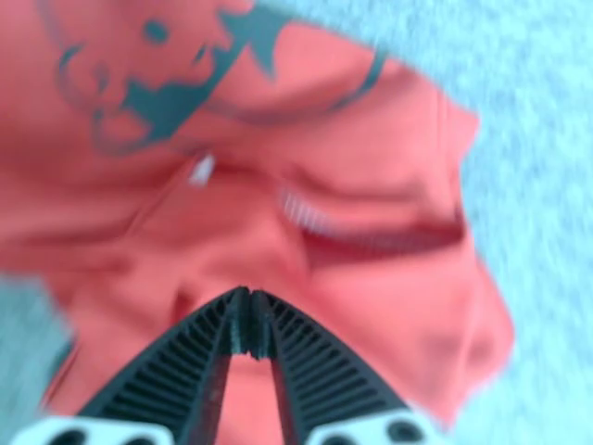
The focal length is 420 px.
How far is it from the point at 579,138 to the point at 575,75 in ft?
0.087

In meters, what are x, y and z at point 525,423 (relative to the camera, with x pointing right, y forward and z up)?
(0.094, 0.176, -0.084)

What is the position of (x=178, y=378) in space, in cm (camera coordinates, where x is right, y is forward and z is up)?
(-2.6, 8.8, -3.3)

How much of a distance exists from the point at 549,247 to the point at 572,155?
0.130 ft

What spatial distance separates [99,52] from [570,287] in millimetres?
216

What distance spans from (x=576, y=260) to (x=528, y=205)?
32mm

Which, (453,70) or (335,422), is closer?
(335,422)

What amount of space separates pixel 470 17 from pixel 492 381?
0.492ft

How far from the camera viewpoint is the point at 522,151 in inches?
6.87

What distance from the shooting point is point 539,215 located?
0.577 feet

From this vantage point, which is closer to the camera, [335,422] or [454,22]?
[335,422]

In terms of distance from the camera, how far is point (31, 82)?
15.9 centimetres

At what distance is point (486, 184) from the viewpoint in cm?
17.4

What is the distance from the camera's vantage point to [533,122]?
0.573ft

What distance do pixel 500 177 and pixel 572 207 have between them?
1.33 inches

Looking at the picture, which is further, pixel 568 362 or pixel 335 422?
pixel 568 362

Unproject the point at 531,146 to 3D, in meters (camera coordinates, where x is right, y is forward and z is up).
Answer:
(0.095, 0.175, 0.032)

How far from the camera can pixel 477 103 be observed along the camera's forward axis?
17.2 centimetres

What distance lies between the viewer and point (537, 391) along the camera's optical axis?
0.177m

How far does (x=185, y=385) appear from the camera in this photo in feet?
0.287

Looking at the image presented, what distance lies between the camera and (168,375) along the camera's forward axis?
88mm
